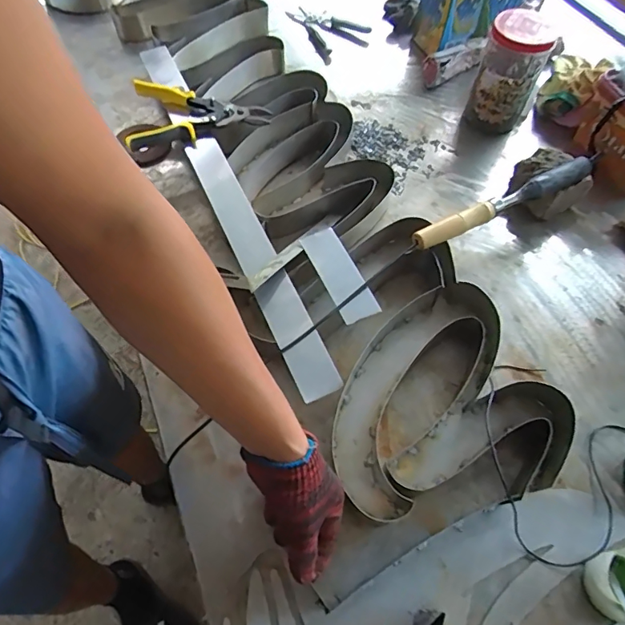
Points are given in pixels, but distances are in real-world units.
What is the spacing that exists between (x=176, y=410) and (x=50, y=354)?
15.8 cm

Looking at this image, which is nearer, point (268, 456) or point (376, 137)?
point (268, 456)

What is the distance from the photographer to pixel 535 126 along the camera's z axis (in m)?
0.91

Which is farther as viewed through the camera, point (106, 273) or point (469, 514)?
point (469, 514)

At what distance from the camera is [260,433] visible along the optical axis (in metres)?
0.39

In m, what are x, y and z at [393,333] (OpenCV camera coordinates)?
(0.112, 0.029, 0.640)

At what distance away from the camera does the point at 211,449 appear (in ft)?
1.81

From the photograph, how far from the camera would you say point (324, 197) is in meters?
0.72

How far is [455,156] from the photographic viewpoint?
0.82 m

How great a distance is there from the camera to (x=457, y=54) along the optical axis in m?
0.94

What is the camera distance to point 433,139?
83.1cm

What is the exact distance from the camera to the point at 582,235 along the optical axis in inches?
29.68

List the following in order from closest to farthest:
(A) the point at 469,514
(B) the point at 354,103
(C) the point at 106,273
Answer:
(C) the point at 106,273
(A) the point at 469,514
(B) the point at 354,103

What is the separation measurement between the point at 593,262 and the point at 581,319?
11.8 centimetres

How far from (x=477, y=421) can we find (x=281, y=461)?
0.29 meters

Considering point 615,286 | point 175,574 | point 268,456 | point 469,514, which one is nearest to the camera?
point 268,456

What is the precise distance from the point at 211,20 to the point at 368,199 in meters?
0.56

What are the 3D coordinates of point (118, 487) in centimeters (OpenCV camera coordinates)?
(-52.7, 47.5, 125.2)

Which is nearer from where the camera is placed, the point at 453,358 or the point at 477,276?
the point at 453,358

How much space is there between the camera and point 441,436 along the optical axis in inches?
22.25

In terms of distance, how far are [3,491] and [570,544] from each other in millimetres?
621

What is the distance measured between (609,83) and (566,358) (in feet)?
1.62

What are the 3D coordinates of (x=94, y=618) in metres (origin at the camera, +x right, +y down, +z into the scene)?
(-0.511, 0.717, 1.080)
